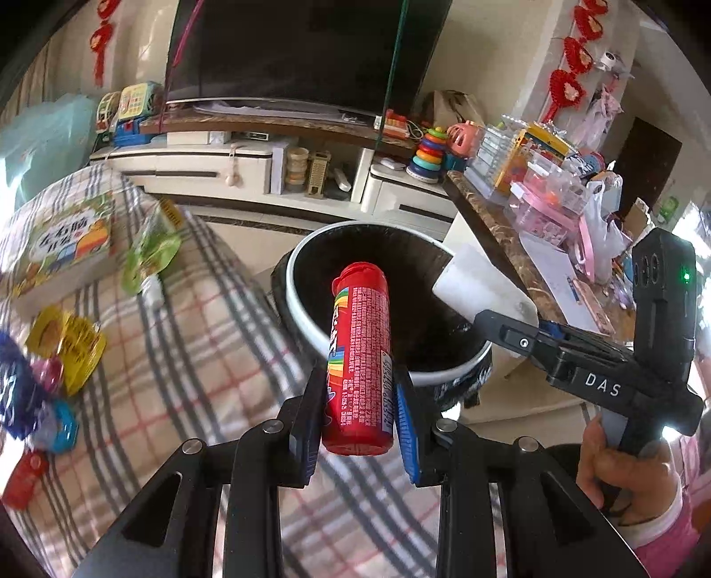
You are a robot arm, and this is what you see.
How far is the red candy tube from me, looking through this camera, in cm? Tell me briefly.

Close to 10.2 cm.

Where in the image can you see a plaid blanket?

(186, 356)

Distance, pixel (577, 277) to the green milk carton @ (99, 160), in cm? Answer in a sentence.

I can't tell, because I don't see any green milk carton.

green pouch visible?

Yes.

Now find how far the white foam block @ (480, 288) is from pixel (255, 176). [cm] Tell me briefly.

Around 110.9 cm.

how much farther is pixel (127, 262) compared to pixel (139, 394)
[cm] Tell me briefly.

Something like 6.7 cm.

